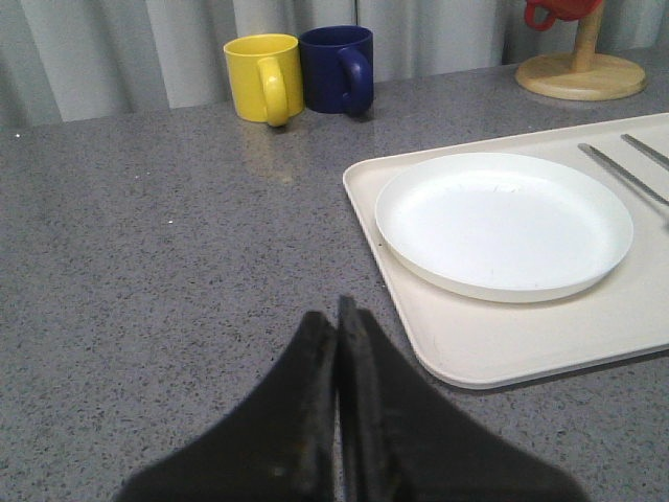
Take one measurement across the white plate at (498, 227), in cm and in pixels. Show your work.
Physical size ≈ 18.3 cm
Edges: (378, 227), (632, 227)
Size in pixels = 632 - 378 = 254 px
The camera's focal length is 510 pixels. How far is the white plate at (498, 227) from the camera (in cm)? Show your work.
Distance = focal length · physical size / size in pixels = 510 · 18.3 / 254 = 36.7 cm
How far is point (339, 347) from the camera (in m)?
0.112
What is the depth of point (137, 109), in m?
0.697
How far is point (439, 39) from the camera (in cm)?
69.7
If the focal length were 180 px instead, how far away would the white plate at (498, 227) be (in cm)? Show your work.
Distance = focal length · physical size / size in pixels = 180 · 18.3 / 254 = 13.0 cm
